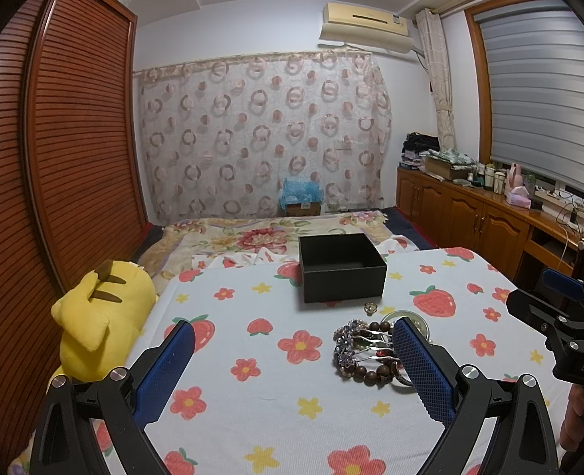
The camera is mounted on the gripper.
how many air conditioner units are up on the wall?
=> just one
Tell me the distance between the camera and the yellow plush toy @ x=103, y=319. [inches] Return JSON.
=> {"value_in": 16.5}
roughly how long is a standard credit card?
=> about 8.6 cm
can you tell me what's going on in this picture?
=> it's a room with a flower-print table holding a black bin and a pile of bracelets, with a bed, a curtain and wooden cabinets behind it and gripper arms at the edges.
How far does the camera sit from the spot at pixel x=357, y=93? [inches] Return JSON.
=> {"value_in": 75.7}
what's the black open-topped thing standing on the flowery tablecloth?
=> it's a black bin or storage box.
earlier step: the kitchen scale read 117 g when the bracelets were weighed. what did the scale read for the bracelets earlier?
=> the scale read 117 g.
